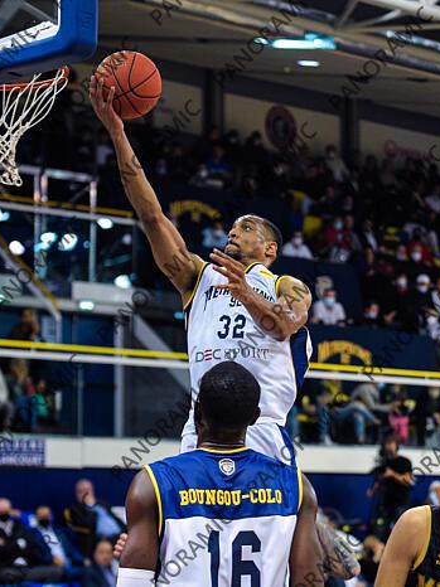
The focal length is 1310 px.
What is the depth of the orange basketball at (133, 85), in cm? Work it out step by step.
Edge pixels: (116, 51), (148, 113)
Actual size ≈ 30.4 cm
Size in pixels = sqrt((148 - 116)^2 + (113 - 51)^2) = 70 px
Depth = focal length * actual size / size in pixels = 1310 * 30.4 / 70 = 568.9 cm
